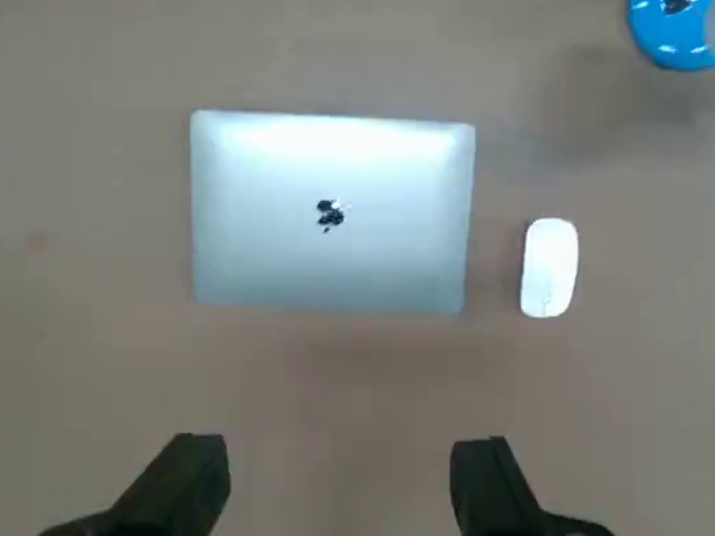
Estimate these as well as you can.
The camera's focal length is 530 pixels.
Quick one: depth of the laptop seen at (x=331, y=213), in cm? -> Approximately 58.0 centimeters.
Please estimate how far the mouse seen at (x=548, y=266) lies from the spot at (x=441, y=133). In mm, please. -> Approximately 188 millimeters.
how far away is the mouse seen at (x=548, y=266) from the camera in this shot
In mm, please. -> Approximately 576 millimeters.
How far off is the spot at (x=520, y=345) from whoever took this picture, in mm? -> Approximately 607 millimeters.
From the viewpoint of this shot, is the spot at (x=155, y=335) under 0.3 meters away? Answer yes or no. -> No.
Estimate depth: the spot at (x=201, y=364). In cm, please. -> Approximately 62.3 centimeters.
